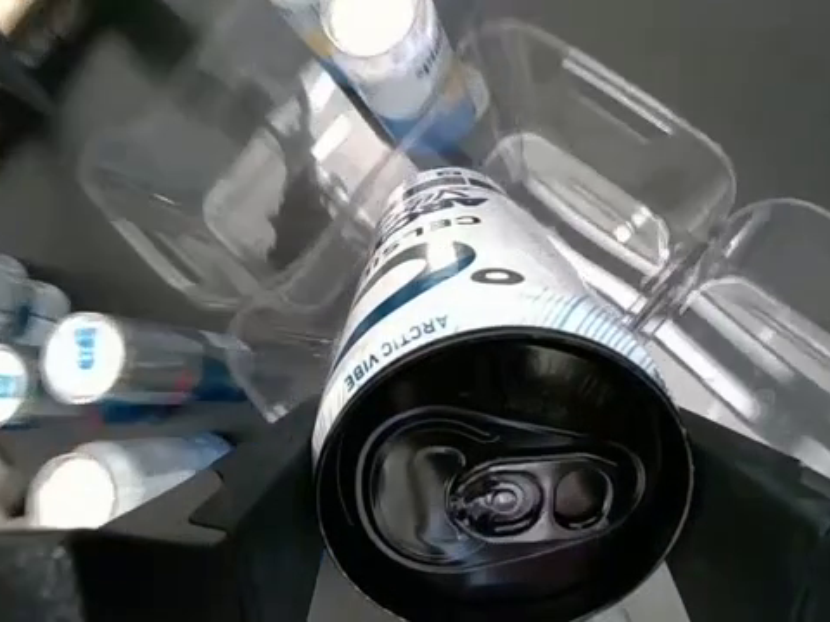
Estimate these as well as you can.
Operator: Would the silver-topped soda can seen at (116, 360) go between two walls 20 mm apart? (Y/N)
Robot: N.
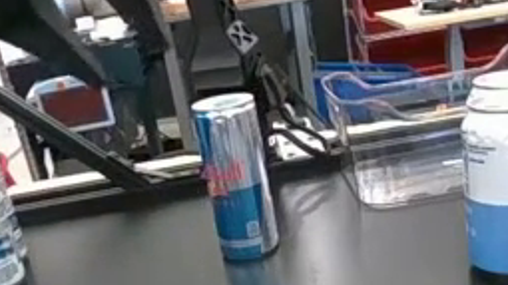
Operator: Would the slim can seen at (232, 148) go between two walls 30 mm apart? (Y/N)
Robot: N.
